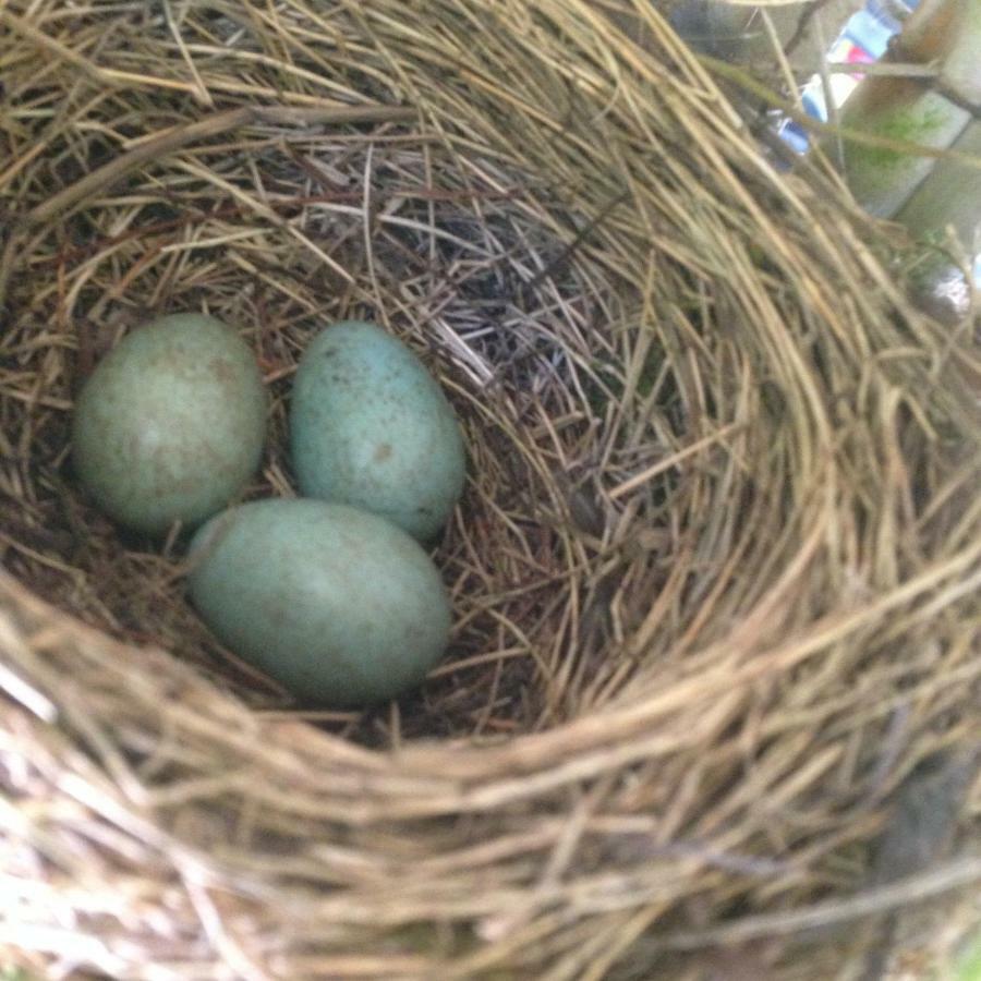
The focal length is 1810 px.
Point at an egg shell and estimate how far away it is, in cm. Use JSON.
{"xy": [322, 600], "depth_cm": 18.2}
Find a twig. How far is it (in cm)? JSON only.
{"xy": [205, 132], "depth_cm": 20.9}
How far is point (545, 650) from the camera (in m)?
0.20
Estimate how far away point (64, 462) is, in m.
0.20
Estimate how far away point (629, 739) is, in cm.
15.4
